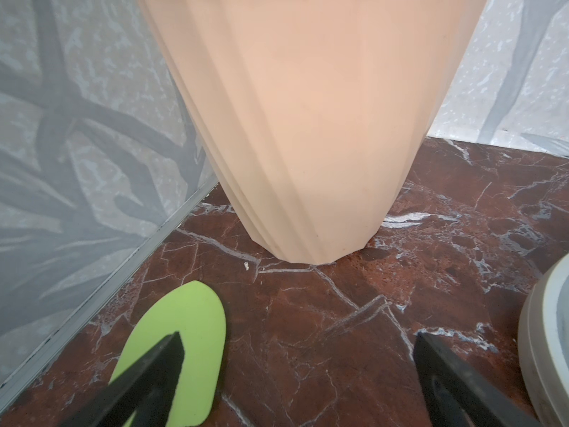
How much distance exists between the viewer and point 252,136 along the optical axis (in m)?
0.12

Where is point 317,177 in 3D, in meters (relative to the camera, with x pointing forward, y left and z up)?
(0.134, -0.019, 0.019)

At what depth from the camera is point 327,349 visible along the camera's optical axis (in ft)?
0.57

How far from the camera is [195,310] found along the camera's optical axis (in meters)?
0.20

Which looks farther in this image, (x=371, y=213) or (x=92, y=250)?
(x=92, y=250)

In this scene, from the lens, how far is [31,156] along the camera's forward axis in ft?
0.71

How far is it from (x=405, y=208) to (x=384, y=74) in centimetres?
19.5

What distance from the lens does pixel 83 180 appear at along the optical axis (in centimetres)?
25.4

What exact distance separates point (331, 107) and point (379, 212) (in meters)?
0.11

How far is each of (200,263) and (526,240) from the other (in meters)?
0.32

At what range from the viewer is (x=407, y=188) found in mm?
281

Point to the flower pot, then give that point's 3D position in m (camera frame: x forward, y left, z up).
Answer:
[309,129], at (0.112, -0.012, 0.037)

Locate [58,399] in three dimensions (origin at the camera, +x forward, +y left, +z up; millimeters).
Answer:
(172, 153, -118)

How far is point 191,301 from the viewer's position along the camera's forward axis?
204 millimetres

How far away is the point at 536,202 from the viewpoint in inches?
9.75

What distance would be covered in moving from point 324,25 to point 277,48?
1.8 centimetres

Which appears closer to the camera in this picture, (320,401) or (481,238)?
(320,401)
